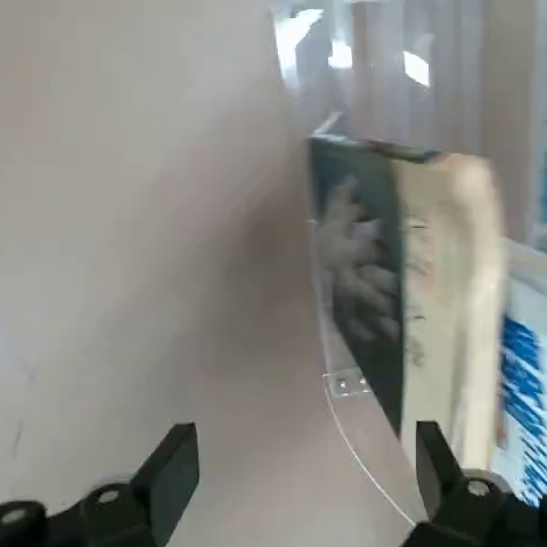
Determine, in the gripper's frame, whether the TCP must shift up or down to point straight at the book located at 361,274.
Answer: Up.
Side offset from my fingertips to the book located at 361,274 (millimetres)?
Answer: 26mm right.
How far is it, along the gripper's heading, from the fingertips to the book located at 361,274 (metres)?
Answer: 0.135m.
